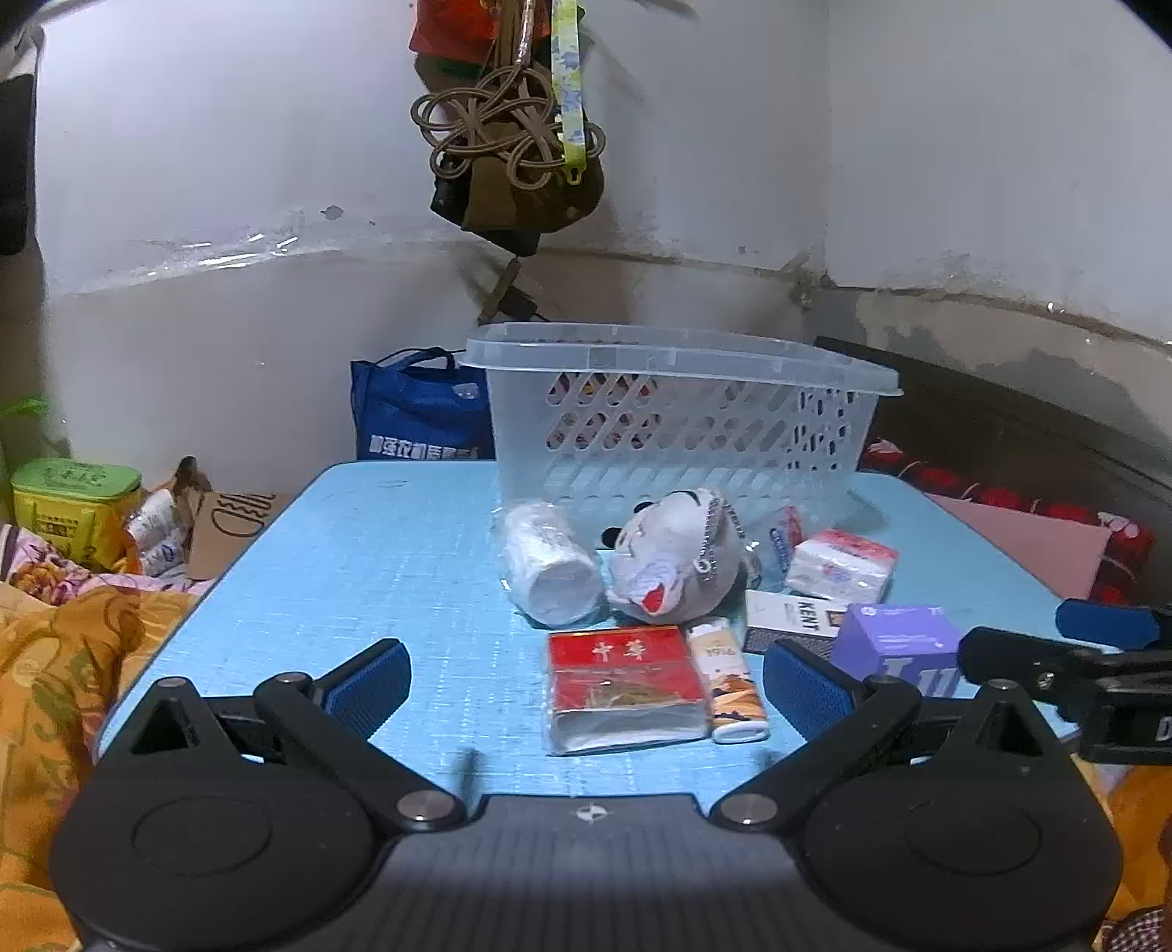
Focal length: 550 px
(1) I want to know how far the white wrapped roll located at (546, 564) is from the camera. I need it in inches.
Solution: The camera is 9.6 inches from the white wrapped roll located at (546, 564).
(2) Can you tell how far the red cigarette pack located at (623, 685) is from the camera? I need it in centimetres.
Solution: I'd say 19.1 centimetres.
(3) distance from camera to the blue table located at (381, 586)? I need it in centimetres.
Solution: Its depth is about 28.4 centimetres.
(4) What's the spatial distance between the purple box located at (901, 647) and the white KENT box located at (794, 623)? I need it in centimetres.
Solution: It comes to 6.0 centimetres.
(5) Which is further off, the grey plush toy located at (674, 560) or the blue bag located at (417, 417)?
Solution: The farther one is the blue bag.
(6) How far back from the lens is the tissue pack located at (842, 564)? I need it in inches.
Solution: Roughly 10.1 inches from the viewpoint.
